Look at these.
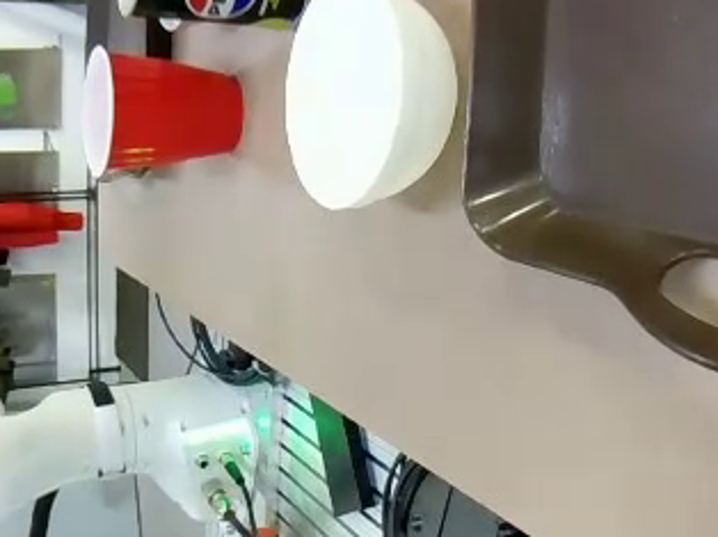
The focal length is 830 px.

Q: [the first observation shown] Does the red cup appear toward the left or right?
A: left
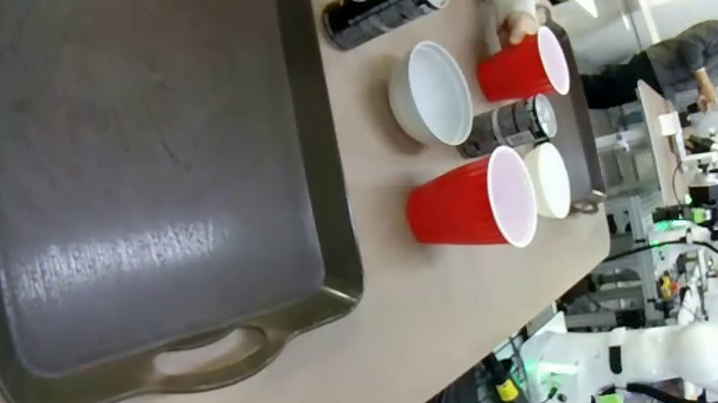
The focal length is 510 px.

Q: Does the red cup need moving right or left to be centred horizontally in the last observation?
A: left
